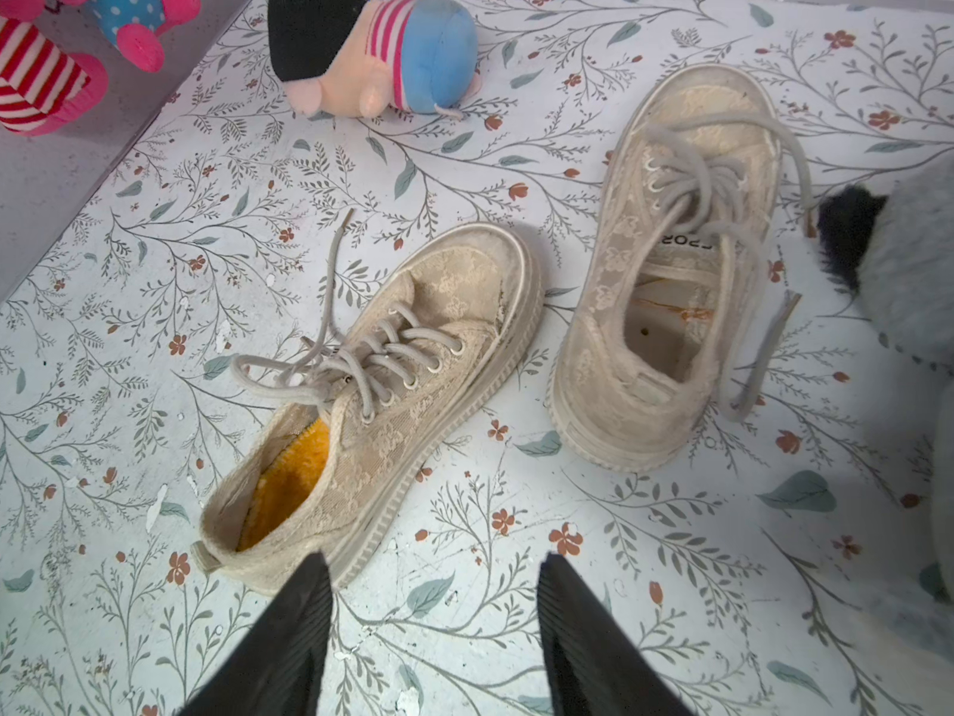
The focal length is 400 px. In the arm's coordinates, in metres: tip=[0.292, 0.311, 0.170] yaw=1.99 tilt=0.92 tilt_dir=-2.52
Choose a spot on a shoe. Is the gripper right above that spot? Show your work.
Shoe: pixel (675, 281)
Where the gripper would land: (502, 560)
Gap right in the image ≈ 0.108 m
Gap up in the image ≈ 0.132 m
Image right, in the arm's axes = (cos(yaw), sin(yaw)) = (cos(1.99), sin(1.99)) = (-0.407, 0.913)
Image up, in the arm's axes = (-sin(yaw), cos(yaw)) = (-0.913, -0.407)
Move = gap right × image right + gap up × image up = 0.108 × (-0.407, 0.913) + 0.132 × (-0.913, -0.407) = (-0.164, 0.045) m
Goal = tip + move = (0.292, 0.311) + (-0.164, 0.045) = (0.128, 0.356) m
Distance to move = √((-0.164)² + 0.045²) = 0.170 m
Lined up (within 0.02 m)? 0.170 ≥ 0.02, so no
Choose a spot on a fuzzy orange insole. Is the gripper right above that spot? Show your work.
Fuzzy orange insole: pixel (290, 478)
Where the gripper would land: (502, 560)
Gap right in the image ≈ -0.109 m
Gap up in the image ≈ 0.038 m
Image right, in the arm's axes = (cos(yaw), sin(yaw)) = (cos(1.99), sin(1.99)) = (-0.407, 0.913)
Image up, in the arm's axes = (-sin(yaw), cos(yaw)) = (-0.913, -0.407)
Move = gap right × image right + gap up × image up = -0.109 × (-0.407, 0.913) + 0.038 × (-0.913, -0.407) = (0.010, -0.115) m
Goal = tip + move = (0.292, 0.311) + (0.010, -0.115) = (0.302, 0.196) m
Distance to move = √(0.010² + (-0.115)²) = 0.115 m
Lined up (within 0.02 m)? 0.115 ≥ 0.02, so no
